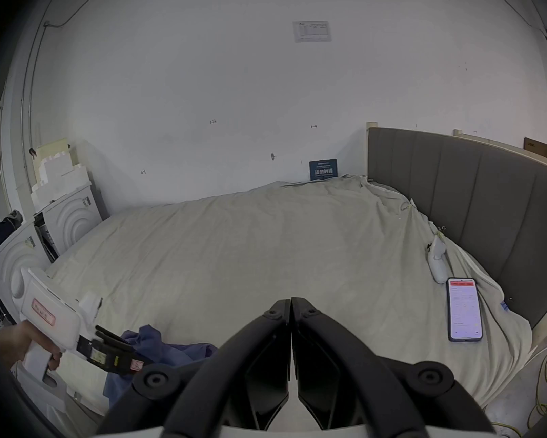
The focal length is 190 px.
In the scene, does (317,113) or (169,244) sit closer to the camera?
(169,244)

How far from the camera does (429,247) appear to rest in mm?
378

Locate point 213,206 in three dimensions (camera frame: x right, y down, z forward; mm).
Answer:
(-318, -63, 995)

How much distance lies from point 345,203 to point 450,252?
1.459ft

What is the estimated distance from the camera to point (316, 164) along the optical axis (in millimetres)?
1156

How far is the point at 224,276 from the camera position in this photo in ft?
1.63

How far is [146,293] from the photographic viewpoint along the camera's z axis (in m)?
0.46

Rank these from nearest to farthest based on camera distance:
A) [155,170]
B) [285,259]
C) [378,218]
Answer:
1. [285,259]
2. [378,218]
3. [155,170]

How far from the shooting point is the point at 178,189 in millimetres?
1267

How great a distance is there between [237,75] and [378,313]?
1284 millimetres

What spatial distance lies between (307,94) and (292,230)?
2.779ft

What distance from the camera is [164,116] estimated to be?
1.05 meters

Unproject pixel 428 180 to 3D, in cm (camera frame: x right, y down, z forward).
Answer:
(50.0, -12.6, 48.2)

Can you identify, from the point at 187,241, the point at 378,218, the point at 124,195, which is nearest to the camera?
the point at 378,218

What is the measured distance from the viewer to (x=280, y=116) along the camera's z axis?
1036 millimetres

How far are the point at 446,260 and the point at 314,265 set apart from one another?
351 mm

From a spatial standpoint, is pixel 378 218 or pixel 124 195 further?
pixel 124 195

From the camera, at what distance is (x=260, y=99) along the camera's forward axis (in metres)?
1.00

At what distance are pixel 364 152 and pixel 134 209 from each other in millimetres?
1714

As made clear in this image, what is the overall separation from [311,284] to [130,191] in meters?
1.56

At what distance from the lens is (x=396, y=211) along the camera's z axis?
0.59 meters

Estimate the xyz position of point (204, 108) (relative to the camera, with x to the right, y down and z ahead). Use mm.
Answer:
(-445, -674, 1029)

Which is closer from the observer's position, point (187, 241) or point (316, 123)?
point (187, 241)
